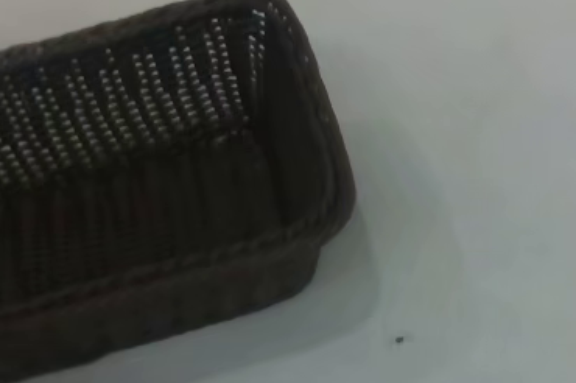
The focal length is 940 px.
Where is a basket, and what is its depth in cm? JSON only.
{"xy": [98, 190], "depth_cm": 59.6}
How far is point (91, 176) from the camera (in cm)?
59.2
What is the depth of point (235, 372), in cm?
53.2
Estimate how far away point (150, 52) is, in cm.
53.7
